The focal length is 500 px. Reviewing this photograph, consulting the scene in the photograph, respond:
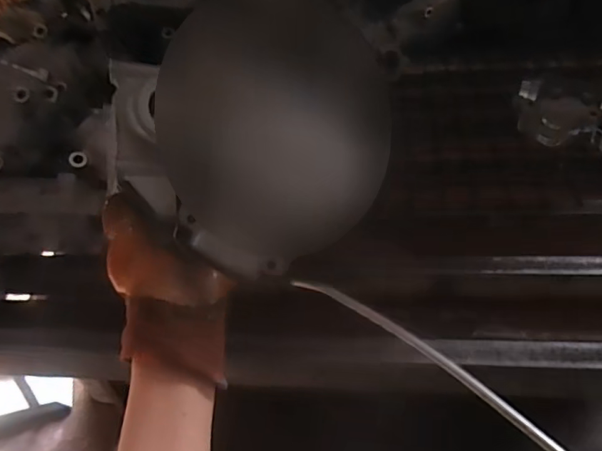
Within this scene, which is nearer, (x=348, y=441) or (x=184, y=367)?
(x=184, y=367)

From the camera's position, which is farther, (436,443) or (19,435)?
(19,435)

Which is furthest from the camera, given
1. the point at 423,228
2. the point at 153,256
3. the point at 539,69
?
the point at 539,69

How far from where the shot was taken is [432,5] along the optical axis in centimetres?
93.4

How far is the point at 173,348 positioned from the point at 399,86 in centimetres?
64.5

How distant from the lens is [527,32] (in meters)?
0.998

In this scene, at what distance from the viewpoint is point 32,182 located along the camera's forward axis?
1.834 ft

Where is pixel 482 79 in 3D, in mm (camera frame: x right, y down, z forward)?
(312, -250, 848)

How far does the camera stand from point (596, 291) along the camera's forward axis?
47.4 centimetres

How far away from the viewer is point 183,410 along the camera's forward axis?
32.5 centimetres

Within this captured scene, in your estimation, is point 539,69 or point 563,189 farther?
point 539,69

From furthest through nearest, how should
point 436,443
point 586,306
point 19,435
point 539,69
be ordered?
point 19,435 > point 436,443 > point 539,69 > point 586,306

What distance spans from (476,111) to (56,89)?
0.578 metres

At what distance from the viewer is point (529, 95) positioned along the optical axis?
28.45 inches

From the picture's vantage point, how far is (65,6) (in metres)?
0.778

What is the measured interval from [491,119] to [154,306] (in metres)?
0.576

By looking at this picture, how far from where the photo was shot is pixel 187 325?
1.136ft

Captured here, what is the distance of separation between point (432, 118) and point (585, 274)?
1.154 feet

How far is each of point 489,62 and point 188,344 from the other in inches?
32.84

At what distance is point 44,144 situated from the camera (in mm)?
630

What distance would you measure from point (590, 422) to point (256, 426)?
2.654 ft

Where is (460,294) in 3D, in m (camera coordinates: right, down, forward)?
(0.168, 0.073, 0.512)

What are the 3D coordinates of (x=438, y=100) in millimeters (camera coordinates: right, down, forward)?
(220, -199, 792)
